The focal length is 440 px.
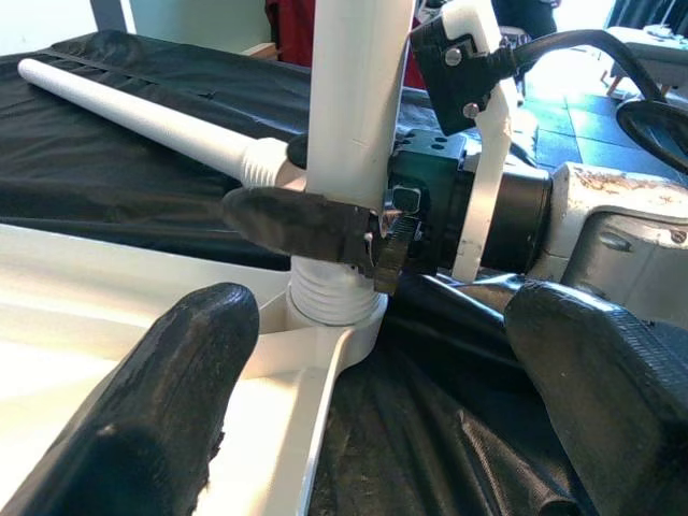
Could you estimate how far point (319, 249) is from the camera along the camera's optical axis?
0.543 ft

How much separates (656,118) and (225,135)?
0.850ft

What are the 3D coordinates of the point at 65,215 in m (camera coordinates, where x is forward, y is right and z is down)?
(0.277, -0.184, -0.028)

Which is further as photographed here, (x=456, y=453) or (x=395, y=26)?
(x=456, y=453)

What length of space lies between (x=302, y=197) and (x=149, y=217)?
16.4cm

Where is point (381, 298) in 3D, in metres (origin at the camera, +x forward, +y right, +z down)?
(0.212, 0.014, 0.019)

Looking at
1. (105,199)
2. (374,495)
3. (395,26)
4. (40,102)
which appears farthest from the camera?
(40,102)

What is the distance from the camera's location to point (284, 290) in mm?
210

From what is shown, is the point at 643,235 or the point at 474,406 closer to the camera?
the point at 643,235

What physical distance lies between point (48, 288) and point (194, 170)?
139 mm

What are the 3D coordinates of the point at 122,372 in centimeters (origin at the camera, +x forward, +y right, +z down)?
(6.4, -3.4, 1.7)

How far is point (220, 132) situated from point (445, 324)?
0.210 meters

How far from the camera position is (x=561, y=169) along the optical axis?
174 millimetres

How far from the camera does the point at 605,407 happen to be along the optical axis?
69 mm

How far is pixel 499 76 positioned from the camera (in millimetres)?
140

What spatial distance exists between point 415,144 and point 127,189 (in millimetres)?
222

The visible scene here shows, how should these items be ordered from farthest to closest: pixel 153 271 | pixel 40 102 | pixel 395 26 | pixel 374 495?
1. pixel 40 102
2. pixel 153 271
3. pixel 374 495
4. pixel 395 26

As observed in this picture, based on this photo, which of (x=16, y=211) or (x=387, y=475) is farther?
(x=16, y=211)

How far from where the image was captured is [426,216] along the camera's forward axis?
0.566 ft

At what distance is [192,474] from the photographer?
68mm

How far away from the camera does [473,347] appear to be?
0.234 m

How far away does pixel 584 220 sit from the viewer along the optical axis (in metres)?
0.158

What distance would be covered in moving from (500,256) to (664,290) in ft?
0.189
